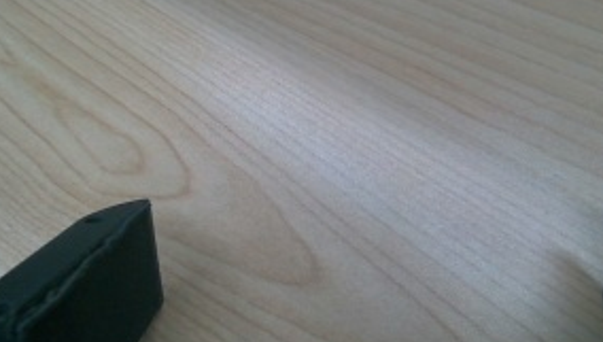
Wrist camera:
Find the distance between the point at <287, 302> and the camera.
101 mm
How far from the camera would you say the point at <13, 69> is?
139 mm
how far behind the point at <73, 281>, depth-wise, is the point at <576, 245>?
39 mm
